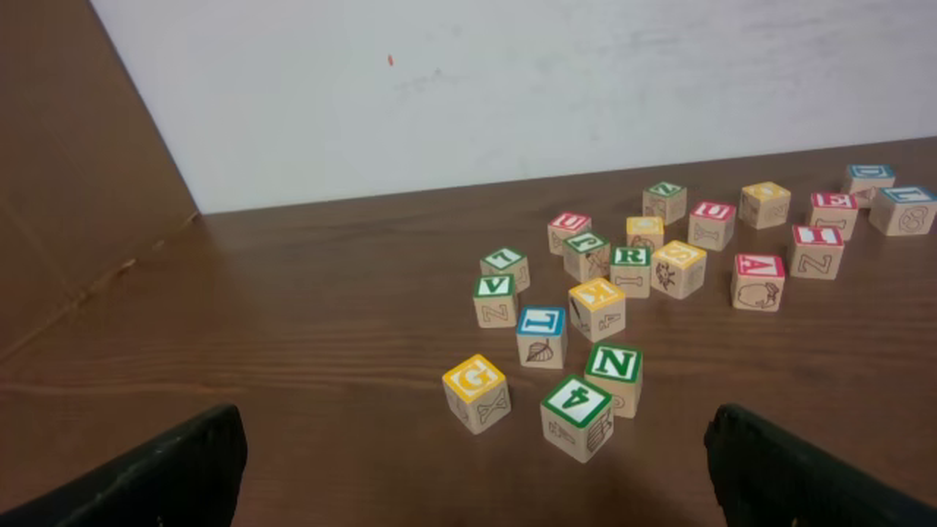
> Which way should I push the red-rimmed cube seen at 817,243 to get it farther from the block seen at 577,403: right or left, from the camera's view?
right
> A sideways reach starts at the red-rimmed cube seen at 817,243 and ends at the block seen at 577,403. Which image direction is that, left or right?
left
